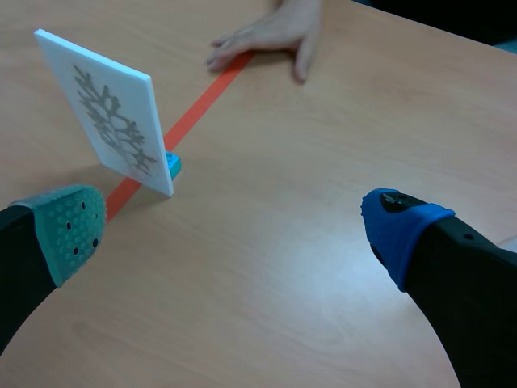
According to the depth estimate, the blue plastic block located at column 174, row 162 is 330 millimeters from the camera.
